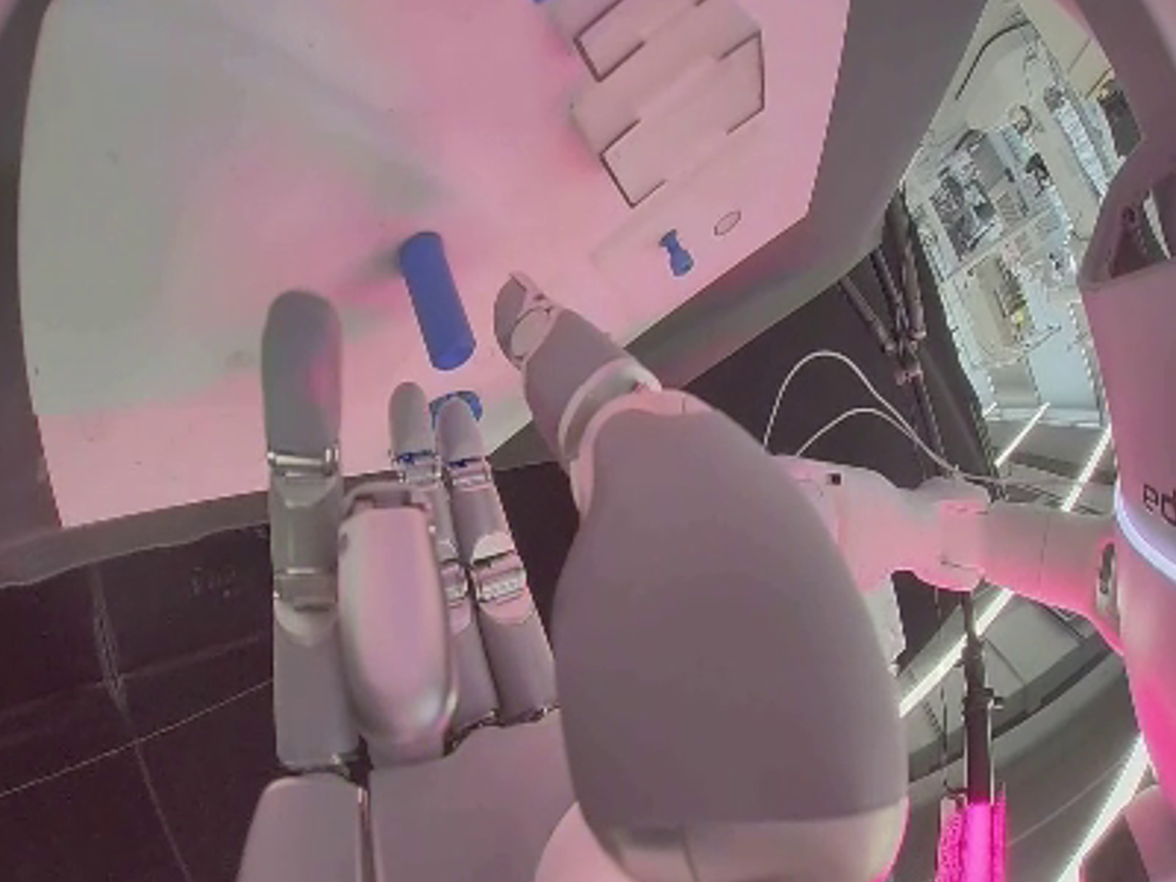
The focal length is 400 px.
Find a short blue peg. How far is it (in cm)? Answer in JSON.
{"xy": [436, 301], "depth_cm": 12.3}
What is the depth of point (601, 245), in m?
0.200
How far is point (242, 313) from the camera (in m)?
0.110
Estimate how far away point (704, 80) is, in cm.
10.7
